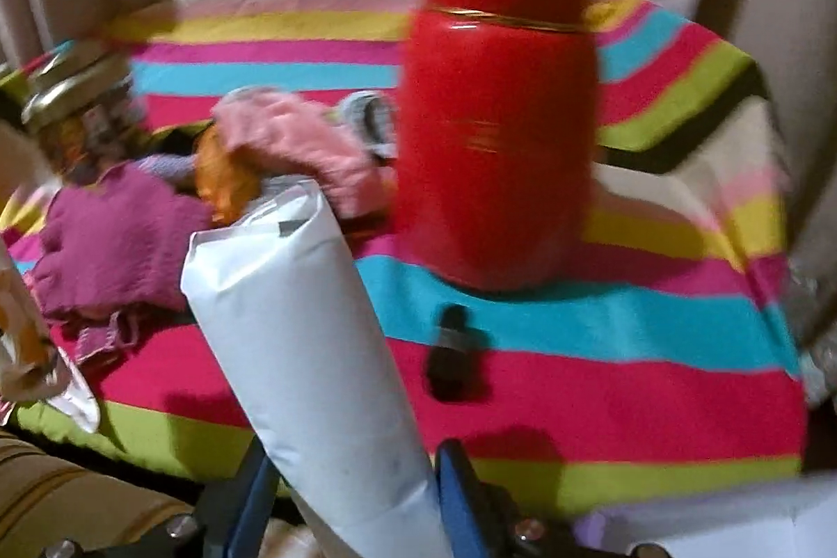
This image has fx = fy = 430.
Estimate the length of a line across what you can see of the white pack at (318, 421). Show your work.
Physical span ≈ 3.6 cm
Edges: (263, 447), (402, 384)
Span in the image = sqrt((402 - 263)^2 + (447 - 384)^2) = 153 px
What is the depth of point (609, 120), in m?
0.390
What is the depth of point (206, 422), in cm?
23.4
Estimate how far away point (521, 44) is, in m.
0.148
